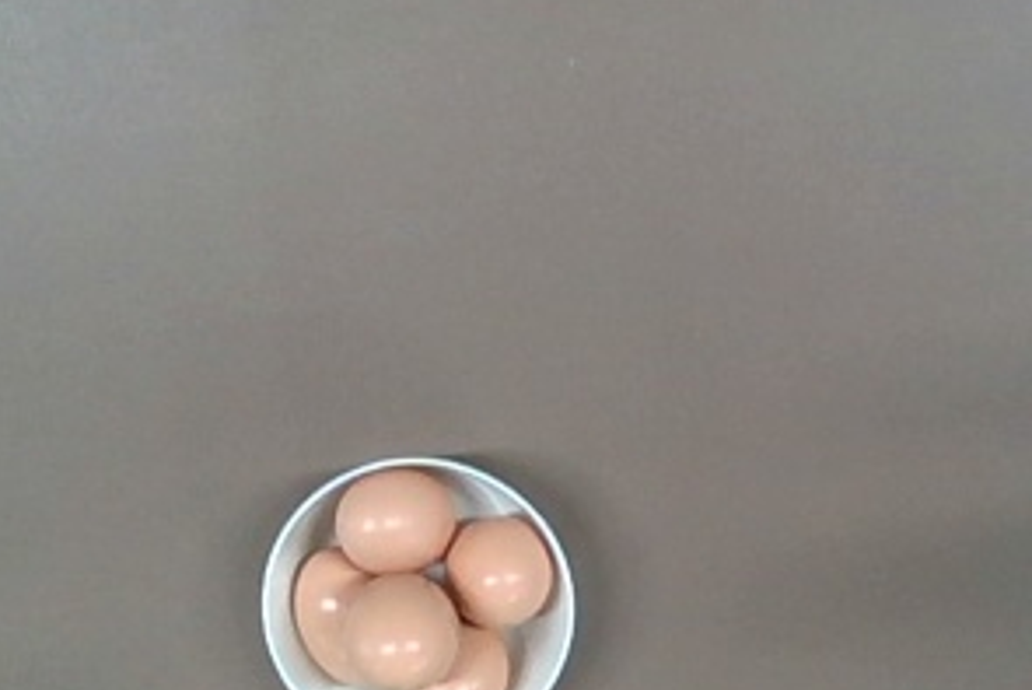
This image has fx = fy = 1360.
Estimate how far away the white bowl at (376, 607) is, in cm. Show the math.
Physical span ≈ 11.9 cm
Endpoints: (264, 607), (571, 607)
Span in pixels = 571 - 264 = 307 px
Depth = focal length · physical span / span in pixels = 1360 · 11.9 / 307 = 52.7 cm
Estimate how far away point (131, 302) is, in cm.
54.3
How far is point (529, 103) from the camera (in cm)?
53.0
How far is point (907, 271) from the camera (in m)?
0.54
